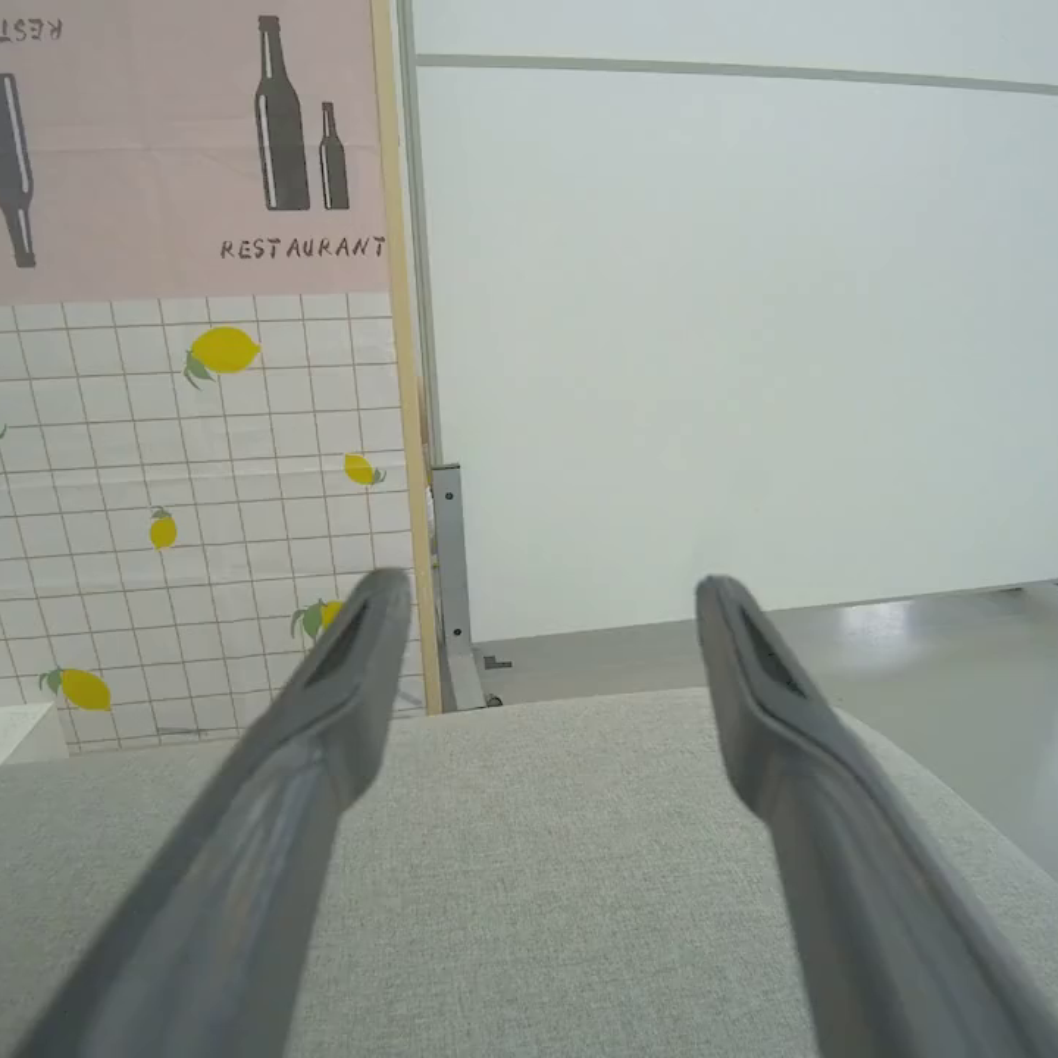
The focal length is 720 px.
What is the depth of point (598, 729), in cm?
43.2
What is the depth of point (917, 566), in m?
1.211
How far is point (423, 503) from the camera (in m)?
0.877
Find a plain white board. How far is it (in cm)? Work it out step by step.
Pixel: (785, 281)
Opposite edges: (781, 605), (793, 81)
Size in pixels = √((793 - 781)² + (605 - 81)²) = 524 px
Real size ≈ 76.5 cm
Distance from the camera = focal length × real size / size in pixels = 720 × 76.5 / 524 = 105.1 cm
